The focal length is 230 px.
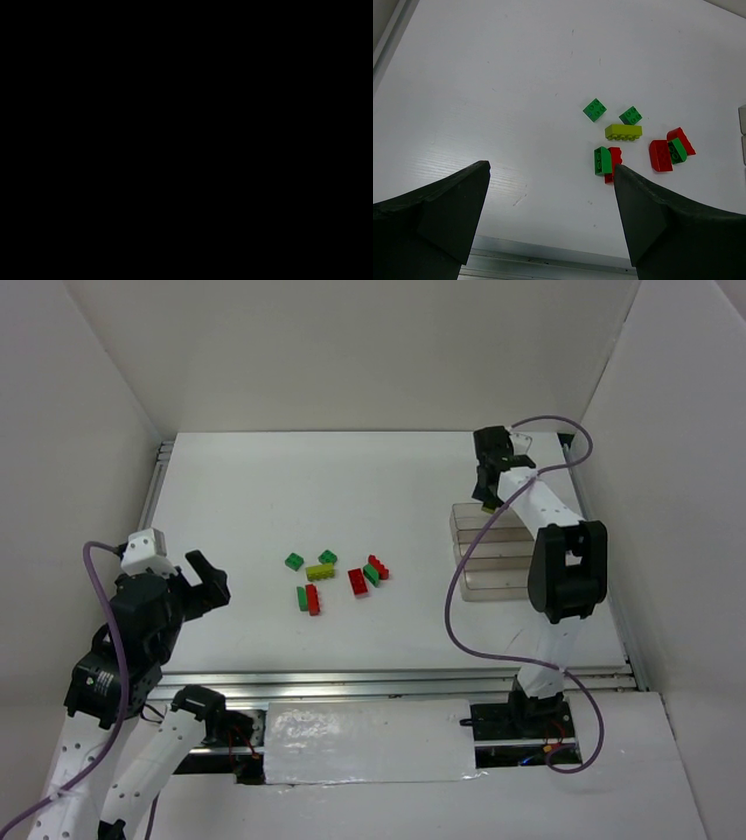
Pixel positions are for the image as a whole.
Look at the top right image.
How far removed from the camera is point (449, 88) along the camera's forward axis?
0.393 metres

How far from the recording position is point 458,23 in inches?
16.86

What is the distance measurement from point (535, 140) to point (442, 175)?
0.531 feet

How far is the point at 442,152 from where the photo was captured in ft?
1.198

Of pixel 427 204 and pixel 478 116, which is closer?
pixel 427 204

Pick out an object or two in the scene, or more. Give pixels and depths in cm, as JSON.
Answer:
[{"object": "yellow-green bar", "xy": [623, 131], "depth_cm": 42.7}]

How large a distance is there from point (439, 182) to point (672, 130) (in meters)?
0.478

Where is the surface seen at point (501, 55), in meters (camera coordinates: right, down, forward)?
(-0.111, -0.164, 0.434)

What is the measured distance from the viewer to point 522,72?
43.7 centimetres

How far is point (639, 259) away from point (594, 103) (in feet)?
1.187

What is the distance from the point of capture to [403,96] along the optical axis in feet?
1.217

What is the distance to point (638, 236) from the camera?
0.101 metres

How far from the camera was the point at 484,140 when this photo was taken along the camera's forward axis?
1.269ft

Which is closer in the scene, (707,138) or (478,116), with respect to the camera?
(478,116)

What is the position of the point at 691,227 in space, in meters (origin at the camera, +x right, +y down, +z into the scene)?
(0.036, 0.023, 0.061)

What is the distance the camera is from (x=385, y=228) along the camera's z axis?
0.062 metres

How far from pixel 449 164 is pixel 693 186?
0.472m

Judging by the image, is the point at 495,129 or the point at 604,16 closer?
the point at 495,129
